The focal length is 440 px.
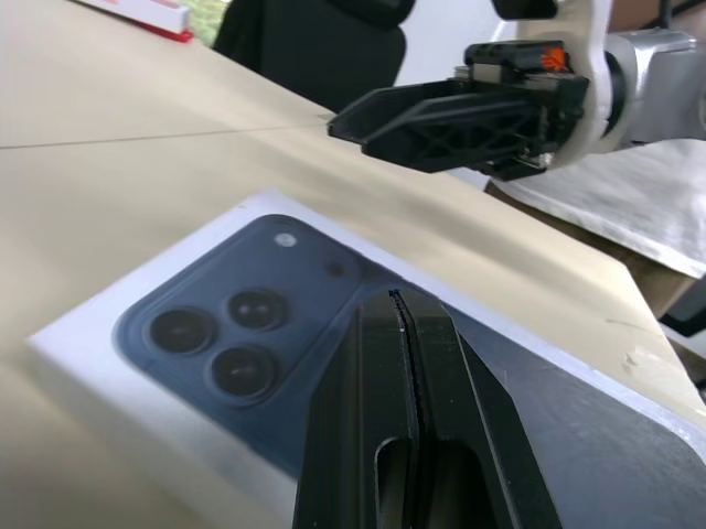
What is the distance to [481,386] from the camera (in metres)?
0.065

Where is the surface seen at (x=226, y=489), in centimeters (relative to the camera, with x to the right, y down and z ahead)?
(-2.8, 4.9, 9.4)

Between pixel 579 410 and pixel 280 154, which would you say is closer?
pixel 579 410

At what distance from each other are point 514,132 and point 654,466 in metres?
0.132

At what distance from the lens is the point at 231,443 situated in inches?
3.49

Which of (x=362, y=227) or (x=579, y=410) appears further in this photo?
(x=362, y=227)

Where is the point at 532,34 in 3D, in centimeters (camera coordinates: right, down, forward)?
(8.2, -10.7, 19.7)

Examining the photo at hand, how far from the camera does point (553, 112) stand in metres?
0.179

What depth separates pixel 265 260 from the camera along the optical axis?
0.450 ft

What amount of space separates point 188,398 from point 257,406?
0.015 metres

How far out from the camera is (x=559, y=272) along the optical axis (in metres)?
0.400

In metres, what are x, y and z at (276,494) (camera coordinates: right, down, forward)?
(-0.016, 0.047, 0.088)

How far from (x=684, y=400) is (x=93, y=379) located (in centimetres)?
33.1

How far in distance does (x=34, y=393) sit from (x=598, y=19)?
0.237 m

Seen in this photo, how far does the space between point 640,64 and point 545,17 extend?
5.8cm

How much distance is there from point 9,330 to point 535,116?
0.651ft

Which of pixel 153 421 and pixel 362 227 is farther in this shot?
pixel 362 227

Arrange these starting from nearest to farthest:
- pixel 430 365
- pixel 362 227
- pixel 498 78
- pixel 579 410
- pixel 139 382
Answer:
pixel 430 365 → pixel 139 382 → pixel 579 410 → pixel 498 78 → pixel 362 227

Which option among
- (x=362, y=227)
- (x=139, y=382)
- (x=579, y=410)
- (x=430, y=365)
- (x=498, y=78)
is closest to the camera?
(x=430, y=365)

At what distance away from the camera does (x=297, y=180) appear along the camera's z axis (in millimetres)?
300

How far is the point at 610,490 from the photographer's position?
112mm

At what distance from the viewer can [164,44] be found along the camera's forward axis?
0.495 metres

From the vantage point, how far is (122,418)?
9.9 cm
